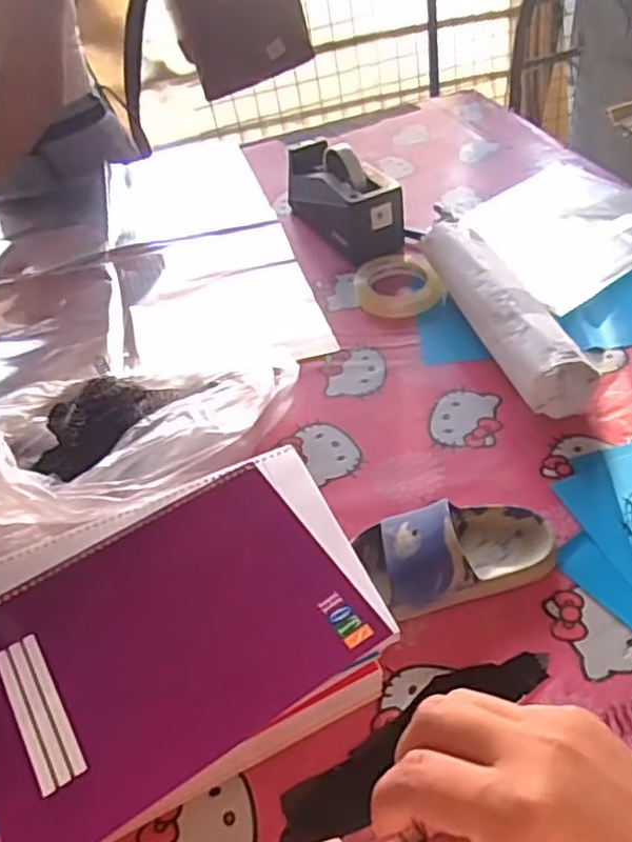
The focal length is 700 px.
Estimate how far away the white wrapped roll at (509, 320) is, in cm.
76.5
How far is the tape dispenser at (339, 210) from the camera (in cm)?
94.1
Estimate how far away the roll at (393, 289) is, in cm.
86.0
